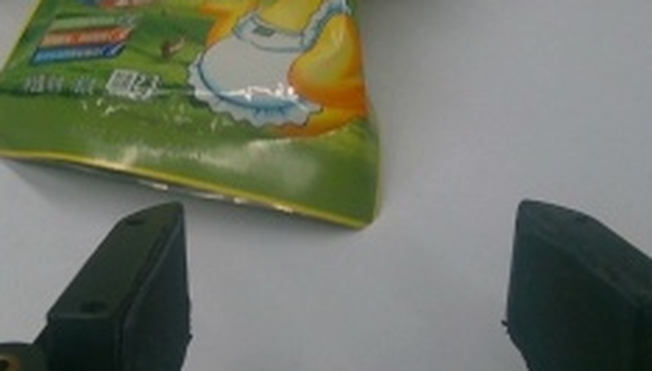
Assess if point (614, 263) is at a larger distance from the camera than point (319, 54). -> No
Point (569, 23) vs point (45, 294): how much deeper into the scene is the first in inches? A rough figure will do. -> Approx. 4 in
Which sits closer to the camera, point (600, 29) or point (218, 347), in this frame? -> Point (218, 347)
